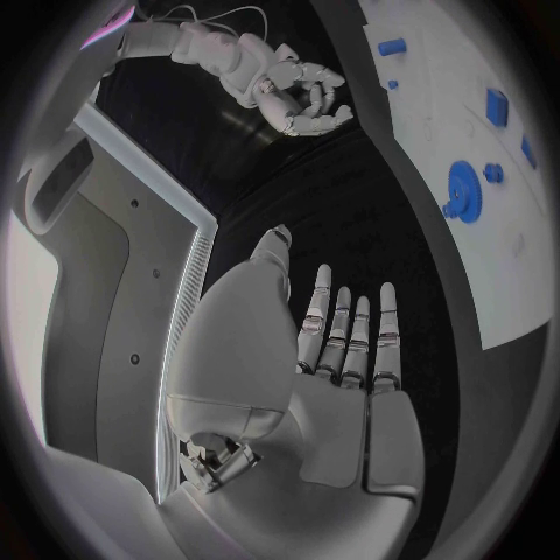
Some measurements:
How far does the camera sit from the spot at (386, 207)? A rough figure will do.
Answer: 56 centimetres.
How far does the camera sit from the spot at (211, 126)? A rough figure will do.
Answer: 91 centimetres.
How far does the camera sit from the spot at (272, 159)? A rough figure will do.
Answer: 116 centimetres.
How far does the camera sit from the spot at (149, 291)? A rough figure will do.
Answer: 105 centimetres.
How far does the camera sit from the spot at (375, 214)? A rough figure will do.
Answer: 58 centimetres.
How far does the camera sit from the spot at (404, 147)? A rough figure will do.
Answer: 20 centimetres.
